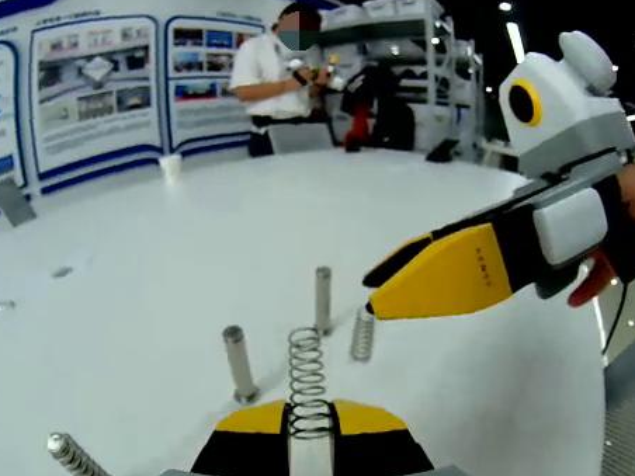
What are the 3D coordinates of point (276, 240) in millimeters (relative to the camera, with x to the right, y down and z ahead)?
(-57, 4, 411)

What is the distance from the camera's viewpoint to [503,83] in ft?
0.450

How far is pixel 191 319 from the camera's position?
246mm

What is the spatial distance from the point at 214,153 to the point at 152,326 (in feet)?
7.661

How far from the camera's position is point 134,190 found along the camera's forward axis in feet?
2.597

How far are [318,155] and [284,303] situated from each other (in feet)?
3.713

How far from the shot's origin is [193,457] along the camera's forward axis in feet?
0.410

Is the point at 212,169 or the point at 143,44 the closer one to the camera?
the point at 212,169

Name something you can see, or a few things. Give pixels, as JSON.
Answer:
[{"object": "silvery coiled wire spring", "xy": [308, 368]}]

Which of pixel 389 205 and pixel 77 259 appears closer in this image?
pixel 77 259

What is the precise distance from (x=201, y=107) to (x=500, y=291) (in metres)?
2.464

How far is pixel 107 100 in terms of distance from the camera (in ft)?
4.877

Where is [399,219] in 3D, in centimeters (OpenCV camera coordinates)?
(14.0, -3.2, 49.7)

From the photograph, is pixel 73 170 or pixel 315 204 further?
pixel 73 170

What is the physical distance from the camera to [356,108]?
2.291 meters

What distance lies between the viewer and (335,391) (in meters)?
0.179

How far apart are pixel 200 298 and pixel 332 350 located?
0.146m

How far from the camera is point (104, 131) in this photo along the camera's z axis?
1548 millimetres
